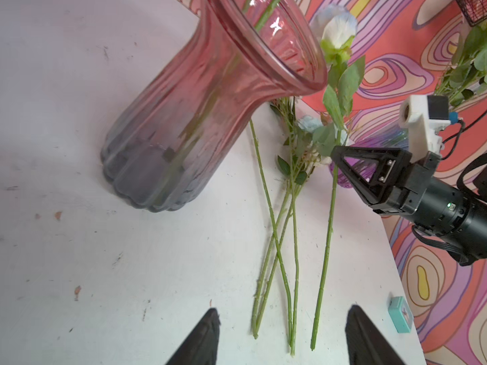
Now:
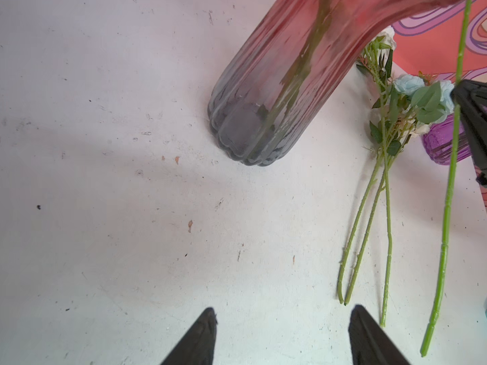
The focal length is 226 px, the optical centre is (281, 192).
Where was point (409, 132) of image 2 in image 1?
[313, 164]
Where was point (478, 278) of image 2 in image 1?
[380, 281]
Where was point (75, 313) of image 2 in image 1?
out of view
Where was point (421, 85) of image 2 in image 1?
[320, 124]
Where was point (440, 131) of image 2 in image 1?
hidden
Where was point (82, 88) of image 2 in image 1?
out of view
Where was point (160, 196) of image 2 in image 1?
[31, 264]
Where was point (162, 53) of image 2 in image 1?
[37, 91]
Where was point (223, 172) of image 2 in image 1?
[123, 223]
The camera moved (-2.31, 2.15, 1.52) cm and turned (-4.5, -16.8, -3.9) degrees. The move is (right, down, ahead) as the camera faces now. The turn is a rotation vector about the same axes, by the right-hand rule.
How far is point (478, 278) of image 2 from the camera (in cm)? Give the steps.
In image 1: (380, 281)
Lens distortion: small, but non-square pixels can throw off triangulation
Estimated depth ≈ 50.4 cm
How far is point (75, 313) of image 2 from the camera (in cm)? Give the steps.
In image 1: out of view, so can't triangulate
Estimated depth ≈ 16.2 cm
